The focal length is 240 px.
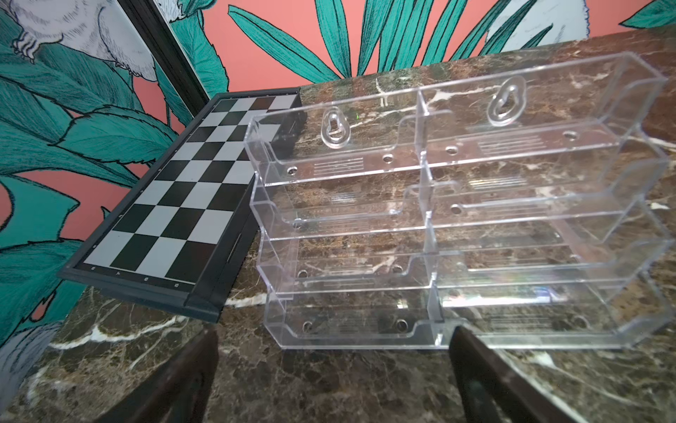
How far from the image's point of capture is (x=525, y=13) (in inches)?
12.82

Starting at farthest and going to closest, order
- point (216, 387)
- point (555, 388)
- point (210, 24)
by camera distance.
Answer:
point (210, 24), point (216, 387), point (555, 388)

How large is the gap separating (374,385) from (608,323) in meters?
0.14

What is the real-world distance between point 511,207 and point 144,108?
0.46 meters

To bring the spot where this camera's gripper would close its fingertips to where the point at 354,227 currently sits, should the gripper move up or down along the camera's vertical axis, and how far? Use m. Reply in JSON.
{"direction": "up", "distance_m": 0.033}

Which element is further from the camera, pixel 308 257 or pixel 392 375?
pixel 308 257

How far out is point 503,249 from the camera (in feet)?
0.55

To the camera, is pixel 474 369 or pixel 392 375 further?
pixel 392 375

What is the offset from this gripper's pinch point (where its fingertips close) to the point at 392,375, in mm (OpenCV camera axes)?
(35, 42, 42)

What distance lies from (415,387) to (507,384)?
82 millimetres

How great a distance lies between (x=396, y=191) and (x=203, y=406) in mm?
187

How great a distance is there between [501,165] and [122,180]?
43.4cm

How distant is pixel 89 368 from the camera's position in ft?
0.56

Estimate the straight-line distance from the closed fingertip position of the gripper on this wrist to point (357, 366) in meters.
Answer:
0.06

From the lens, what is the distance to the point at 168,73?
1.250 feet

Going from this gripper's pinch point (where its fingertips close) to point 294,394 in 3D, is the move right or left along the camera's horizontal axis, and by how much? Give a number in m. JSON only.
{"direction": "left", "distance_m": 0.022}

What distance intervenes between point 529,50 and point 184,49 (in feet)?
1.66

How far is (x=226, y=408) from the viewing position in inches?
5.61

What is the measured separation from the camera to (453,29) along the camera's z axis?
343mm

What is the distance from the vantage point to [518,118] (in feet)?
0.43

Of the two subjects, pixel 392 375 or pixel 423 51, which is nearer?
pixel 392 375

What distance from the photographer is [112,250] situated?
7.34 inches

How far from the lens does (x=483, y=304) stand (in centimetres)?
15.0

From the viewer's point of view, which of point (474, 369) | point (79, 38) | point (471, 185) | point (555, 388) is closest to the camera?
point (474, 369)

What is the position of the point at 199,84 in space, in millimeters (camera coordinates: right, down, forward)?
(-231, -196, 413)

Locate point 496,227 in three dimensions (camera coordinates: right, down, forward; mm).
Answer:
(124, 16, 178)

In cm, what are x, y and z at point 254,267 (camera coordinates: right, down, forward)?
(-6.5, 4.8, 19.8)
